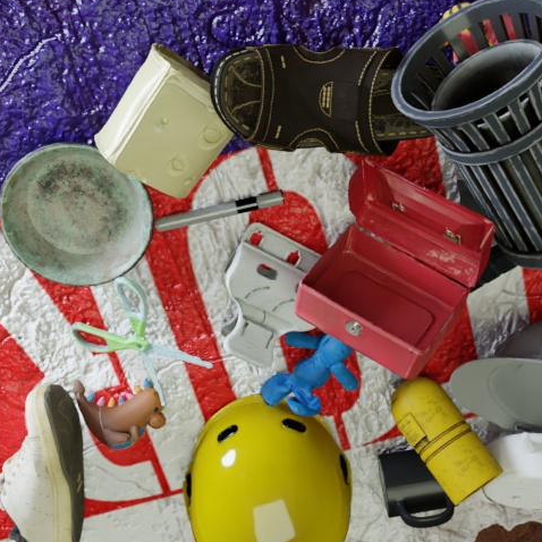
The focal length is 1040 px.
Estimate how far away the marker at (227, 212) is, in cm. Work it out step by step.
Opposite edges: (154, 226), (283, 196)
Physical size across the view ≈ 14.3 cm
Size in pixels = √((283 − 154)² + (226 − 196)²) = 132 px
Depth = focal length × physical size / size in pixels = 1040 × 14.3 / 132 = 112.7 cm
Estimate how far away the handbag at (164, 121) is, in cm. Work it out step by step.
Opposite edges: (203, 74), (136, 179)
Physical size across the view ≈ 12.4 cm
Size in pixels = √((203 − 136)² + (179 − 74)²) = 125 px
Depth = focal length × physical size / size in pixels = 1040 × 12.4 / 125 = 103.2 cm
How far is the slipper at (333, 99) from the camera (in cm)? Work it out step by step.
Opposite edges: (222, 121), (422, 127)
Physical size across the view ≈ 19.5 cm
Size in pixels = √((422 − 222)² + (127 − 121)²) = 200 px
Depth = focal length × physical size / size in pixels = 1040 × 19.5 / 200 = 101.4 cm
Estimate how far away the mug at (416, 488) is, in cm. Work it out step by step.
Opposite edges: (411, 449), (411, 526)
Physical size across the view ≈ 9.4 cm
Size in pixels = 526 − 449 = 77 px
Depth = focal length × physical size / size in pixels = 1040 × 9.4 / 77 = 127.0 cm
